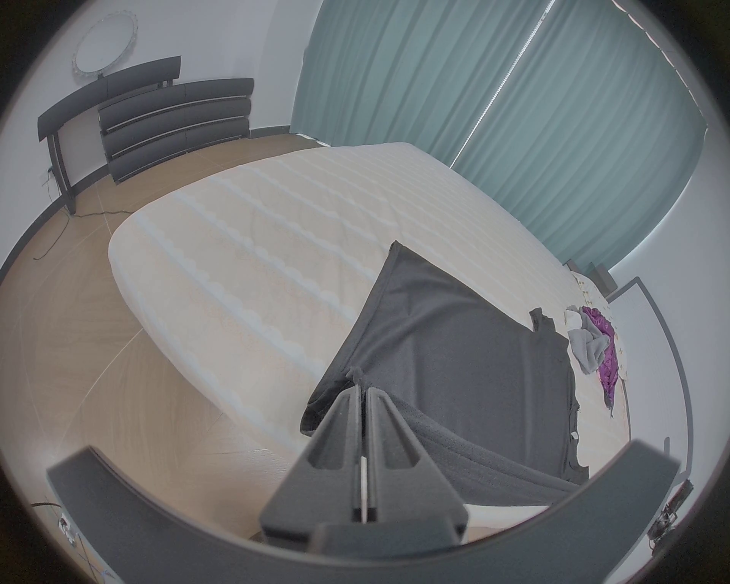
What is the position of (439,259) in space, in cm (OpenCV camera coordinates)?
(15.4, -6.8, 38.5)

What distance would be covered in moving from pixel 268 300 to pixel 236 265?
0.217 ft

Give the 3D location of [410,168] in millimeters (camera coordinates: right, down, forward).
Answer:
(186, -502, 708)

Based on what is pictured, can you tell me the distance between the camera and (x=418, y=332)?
256 millimetres

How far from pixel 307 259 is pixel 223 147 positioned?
1.891m

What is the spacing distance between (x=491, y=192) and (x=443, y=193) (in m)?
1.046

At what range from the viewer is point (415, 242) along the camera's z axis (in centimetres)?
38.7

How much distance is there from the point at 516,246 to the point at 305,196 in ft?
2.662

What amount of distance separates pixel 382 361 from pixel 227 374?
6.41 inches

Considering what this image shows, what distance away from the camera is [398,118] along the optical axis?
128.4cm

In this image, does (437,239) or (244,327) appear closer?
(244,327)

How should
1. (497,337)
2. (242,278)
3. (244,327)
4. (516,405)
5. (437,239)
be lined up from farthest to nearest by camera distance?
(437,239)
(497,337)
(516,405)
(242,278)
(244,327)

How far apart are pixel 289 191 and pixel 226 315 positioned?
0.272 m

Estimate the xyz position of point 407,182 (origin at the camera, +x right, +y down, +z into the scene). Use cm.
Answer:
(14.0, -35.7, 58.2)

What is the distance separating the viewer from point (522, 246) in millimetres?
721

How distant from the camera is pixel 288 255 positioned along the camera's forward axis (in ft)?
0.847

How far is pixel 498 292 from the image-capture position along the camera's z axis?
406 mm

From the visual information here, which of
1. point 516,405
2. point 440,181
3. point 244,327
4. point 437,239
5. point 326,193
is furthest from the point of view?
point 440,181

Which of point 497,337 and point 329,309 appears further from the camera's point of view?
point 497,337

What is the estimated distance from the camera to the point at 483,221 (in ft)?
2.178

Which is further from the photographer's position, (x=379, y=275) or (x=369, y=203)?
(x=369, y=203)

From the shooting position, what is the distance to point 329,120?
5.067ft

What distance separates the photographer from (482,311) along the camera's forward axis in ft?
1.102
